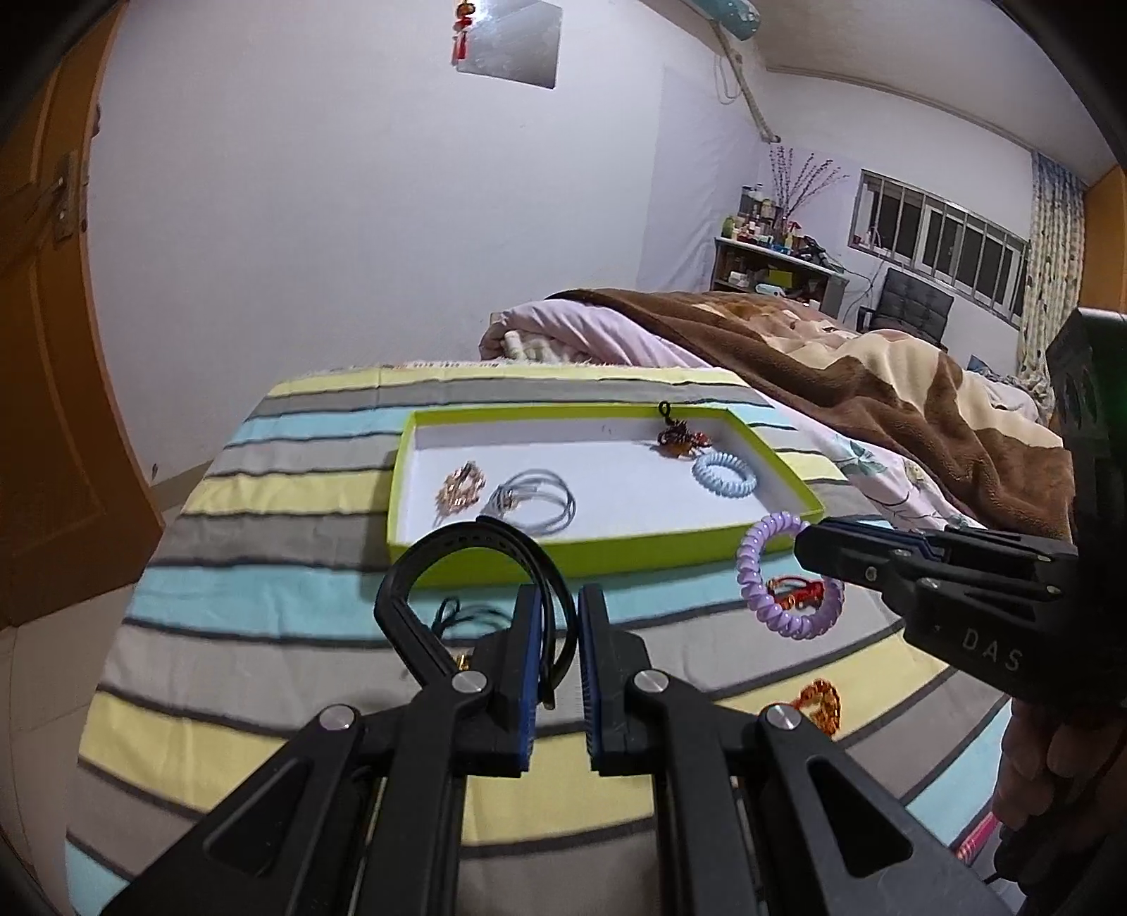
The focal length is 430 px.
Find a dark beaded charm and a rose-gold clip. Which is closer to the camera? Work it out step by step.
Dark beaded charm: pixel (678, 436), depth ≈ 34.9 cm
Rose-gold clip: pixel (462, 487), depth ≈ 28.9 cm
Comparison: 28.9 < 34.9
Closer to the camera: rose-gold clip
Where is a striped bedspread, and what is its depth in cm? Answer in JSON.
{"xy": [282, 492], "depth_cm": 27.1}
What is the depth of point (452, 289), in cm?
129.9
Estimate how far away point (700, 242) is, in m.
2.005
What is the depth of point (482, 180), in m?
1.130
